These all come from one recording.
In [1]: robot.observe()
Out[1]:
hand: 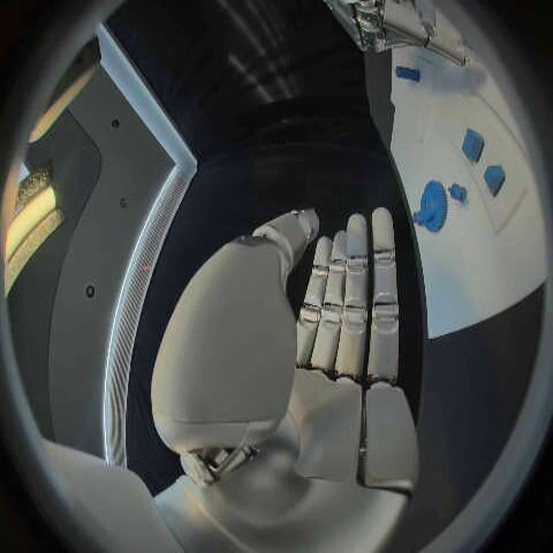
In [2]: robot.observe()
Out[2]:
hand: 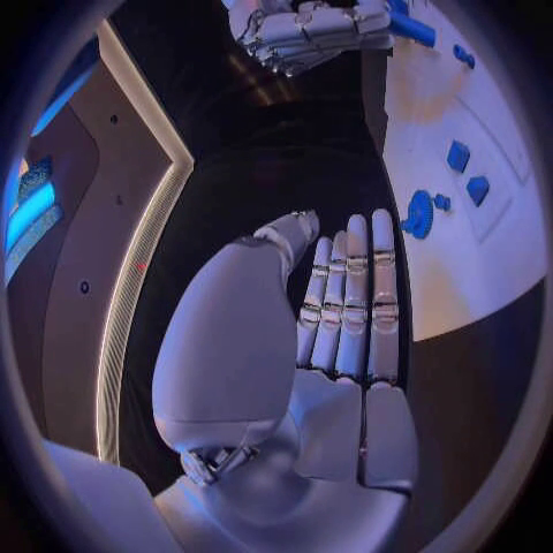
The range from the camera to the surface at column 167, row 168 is 122 cm.
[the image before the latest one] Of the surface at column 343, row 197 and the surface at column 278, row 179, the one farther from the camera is the surface at column 278, row 179.
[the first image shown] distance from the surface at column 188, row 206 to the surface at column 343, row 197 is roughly 130 cm
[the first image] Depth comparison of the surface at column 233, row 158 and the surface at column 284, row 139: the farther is the surface at column 233, row 158.
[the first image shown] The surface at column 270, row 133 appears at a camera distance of 112 cm.
